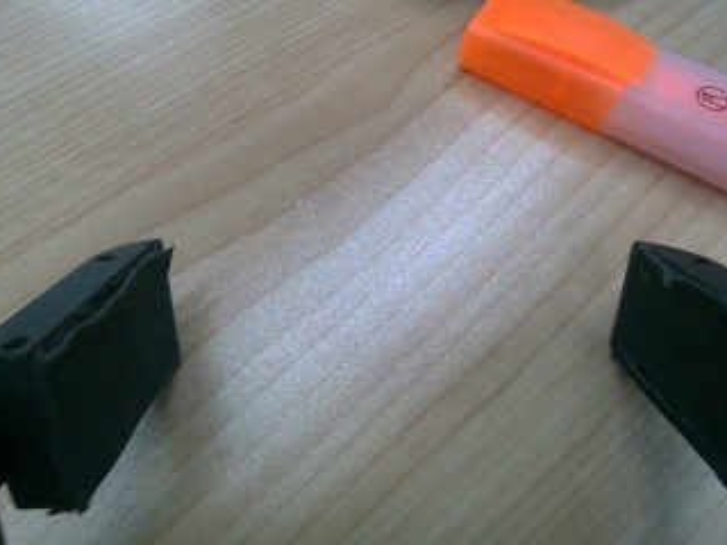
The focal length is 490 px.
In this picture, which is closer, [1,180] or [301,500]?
[301,500]

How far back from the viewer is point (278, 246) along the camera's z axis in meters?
0.11

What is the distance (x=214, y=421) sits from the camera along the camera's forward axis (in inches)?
3.63

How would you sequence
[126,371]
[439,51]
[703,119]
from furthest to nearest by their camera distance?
[439,51] > [703,119] > [126,371]

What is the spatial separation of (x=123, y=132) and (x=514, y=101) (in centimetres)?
9.7

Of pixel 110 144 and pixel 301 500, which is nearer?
pixel 301 500

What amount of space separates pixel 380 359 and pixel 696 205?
0.266 feet

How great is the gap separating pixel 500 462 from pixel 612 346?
3.3 centimetres

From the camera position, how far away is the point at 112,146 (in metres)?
0.12

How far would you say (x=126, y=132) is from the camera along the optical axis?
0.12m

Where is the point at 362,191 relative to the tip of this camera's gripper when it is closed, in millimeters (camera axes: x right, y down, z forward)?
(-10, -20, 1)

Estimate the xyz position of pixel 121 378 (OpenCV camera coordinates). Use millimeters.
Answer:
(-35, 15, 72)

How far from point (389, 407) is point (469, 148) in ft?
0.21

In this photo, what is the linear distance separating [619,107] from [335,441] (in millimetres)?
96

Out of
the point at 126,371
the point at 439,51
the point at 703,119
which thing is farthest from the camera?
the point at 439,51

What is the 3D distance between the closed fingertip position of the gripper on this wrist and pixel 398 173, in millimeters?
25

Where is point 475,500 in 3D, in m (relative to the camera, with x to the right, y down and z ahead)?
(0.020, 0.041, 0.087)

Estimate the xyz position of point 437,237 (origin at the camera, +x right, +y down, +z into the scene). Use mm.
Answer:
(16, -8, 108)

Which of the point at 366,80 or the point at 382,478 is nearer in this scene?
the point at 382,478

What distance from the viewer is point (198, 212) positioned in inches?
4.34

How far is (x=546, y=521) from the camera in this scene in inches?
3.38

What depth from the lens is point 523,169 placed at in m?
0.12

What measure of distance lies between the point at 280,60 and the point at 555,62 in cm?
6.8

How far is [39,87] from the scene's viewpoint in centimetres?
12.4

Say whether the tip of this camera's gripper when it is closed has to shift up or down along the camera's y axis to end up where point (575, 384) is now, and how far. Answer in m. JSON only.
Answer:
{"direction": "down", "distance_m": 0.020}

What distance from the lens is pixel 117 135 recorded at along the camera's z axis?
11.9 centimetres

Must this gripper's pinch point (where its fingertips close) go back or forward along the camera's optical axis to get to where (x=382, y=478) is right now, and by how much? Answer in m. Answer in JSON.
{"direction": "back", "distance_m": 0.023}
